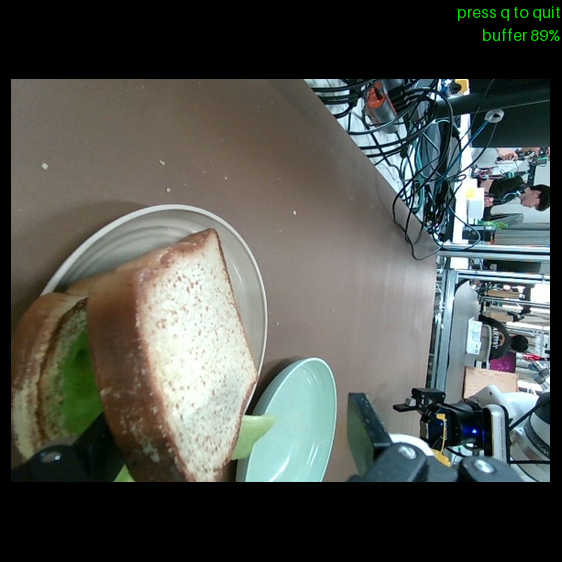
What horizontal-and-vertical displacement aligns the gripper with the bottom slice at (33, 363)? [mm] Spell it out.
left by eighty-six millimetres, then up by twenty-three millimetres
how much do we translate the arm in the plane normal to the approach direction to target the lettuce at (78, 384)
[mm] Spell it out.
left by seventy-four millimetres, then up by nine millimetres
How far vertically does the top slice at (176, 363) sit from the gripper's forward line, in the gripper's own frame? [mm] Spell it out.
up by twenty-six millimetres
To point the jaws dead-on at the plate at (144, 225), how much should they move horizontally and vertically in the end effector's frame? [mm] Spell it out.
left by sixty-four millimetres, then up by eighty-three millimetres
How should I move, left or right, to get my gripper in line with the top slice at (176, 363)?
left
